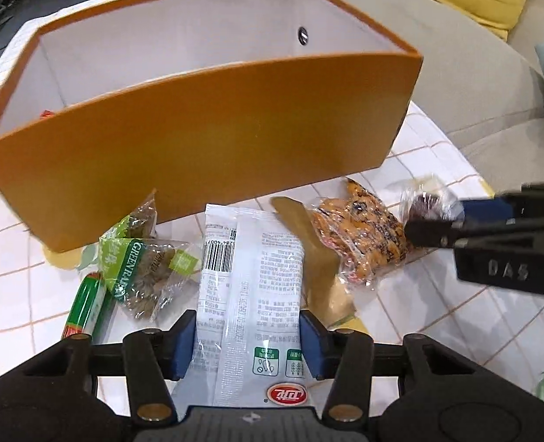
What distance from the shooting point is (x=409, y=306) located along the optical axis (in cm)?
21.0

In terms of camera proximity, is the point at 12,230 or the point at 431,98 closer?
the point at 12,230

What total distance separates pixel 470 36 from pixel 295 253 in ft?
2.43

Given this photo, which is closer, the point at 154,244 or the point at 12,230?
the point at 154,244

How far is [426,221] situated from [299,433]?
16.0cm

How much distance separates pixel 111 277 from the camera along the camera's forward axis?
0.18 metres

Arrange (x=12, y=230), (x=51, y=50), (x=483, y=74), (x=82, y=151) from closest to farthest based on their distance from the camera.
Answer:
(x=82, y=151) → (x=12, y=230) → (x=51, y=50) → (x=483, y=74)

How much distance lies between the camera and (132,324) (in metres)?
0.19

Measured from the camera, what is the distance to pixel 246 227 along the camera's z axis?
17.7 cm

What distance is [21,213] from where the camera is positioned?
167 mm

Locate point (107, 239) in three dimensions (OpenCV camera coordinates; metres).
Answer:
(-0.102, 0.010, 0.186)

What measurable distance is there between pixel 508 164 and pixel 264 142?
33.6 centimetres

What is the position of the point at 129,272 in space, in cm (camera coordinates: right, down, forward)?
(-8.5, 3.0, 18.0)

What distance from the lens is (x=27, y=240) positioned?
217 millimetres

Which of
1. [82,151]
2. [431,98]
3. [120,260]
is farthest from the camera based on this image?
[431,98]

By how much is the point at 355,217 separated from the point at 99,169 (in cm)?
16.7

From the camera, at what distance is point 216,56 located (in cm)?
35.4

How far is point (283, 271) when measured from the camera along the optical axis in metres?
0.16

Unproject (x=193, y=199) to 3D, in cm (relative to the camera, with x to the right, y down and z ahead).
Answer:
(-5.6, -1.5, 22.8)

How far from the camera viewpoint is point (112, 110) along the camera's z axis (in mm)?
146

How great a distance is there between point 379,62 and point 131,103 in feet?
0.49

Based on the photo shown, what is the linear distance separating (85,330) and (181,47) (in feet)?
1.02

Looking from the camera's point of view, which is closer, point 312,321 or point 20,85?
point 312,321
